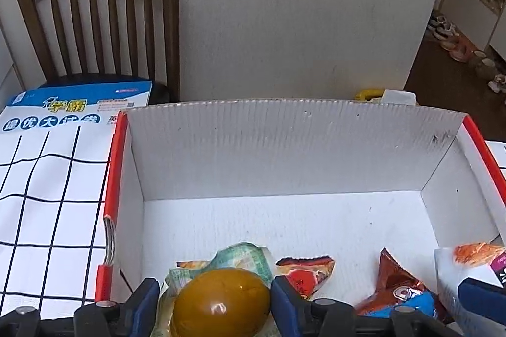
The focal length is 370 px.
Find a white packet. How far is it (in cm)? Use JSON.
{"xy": [503, 270], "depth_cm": 17.4}
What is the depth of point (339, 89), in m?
1.14
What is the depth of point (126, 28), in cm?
86.5
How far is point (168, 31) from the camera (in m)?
0.80
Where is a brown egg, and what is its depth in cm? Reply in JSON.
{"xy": [223, 305], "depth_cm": 13.1}
